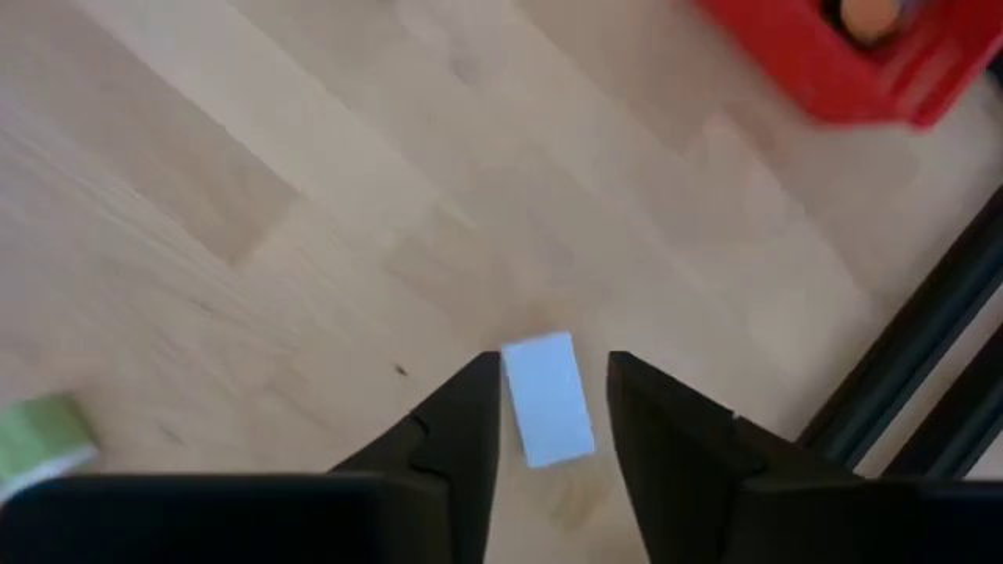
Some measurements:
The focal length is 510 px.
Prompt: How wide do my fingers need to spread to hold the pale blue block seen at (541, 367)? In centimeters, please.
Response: Looks like 3.5 centimeters.

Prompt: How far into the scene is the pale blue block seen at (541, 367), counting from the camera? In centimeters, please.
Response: Somewhere near 24.5 centimeters.

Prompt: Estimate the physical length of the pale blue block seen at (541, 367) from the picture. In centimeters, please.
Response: around 6.1 centimeters

